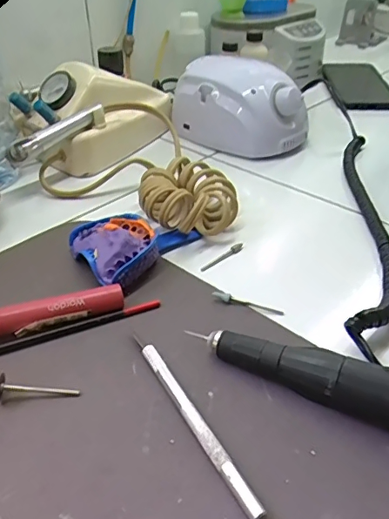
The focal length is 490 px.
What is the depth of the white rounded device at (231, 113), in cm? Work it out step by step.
Opposite edges: (172, 108), (307, 109)
Physical size ≈ 15.2 cm
Size in pixels = √((307 − 172)² + (109 − 108)²) = 135 px
Depth = focal length × physical size / size in pixels = 490 × 15.2 / 135 = 55.2 cm
